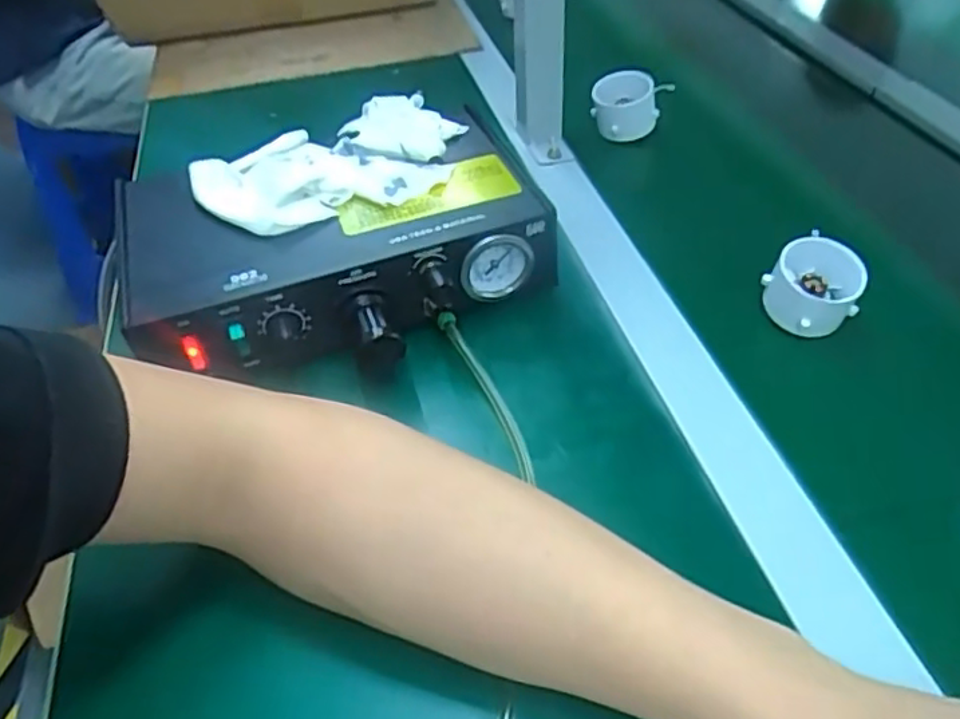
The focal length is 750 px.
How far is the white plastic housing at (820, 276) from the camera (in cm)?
45.8
